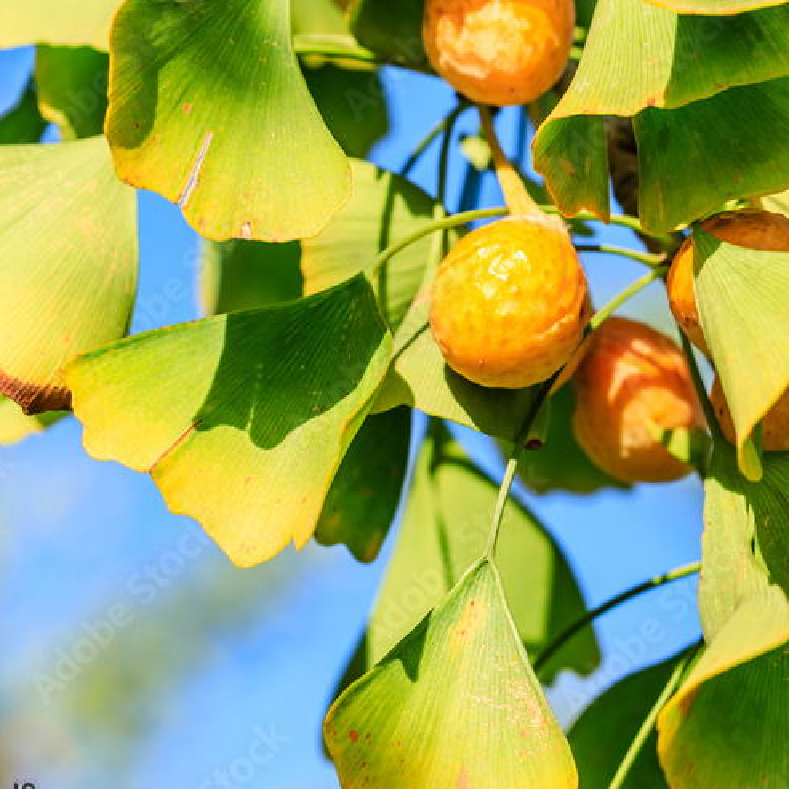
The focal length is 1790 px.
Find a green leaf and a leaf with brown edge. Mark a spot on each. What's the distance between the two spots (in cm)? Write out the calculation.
Green leaf: at (240, 410), depth ≈ 22.1 cm
Leaf with brown edge: at (453, 733), depth ≈ 21.4 cm
Gap across the image ≈ 4.7 cm
Depth gap = 22.1 - 21.4 = 0.7 cm
Total distance = sqrt(gap across the image^2 + depth gap^2) = sqrt(4.7^2 + 0.7^2) = 4.8 cm
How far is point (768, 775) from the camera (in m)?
0.194
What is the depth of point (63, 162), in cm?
24.9
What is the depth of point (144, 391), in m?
0.220
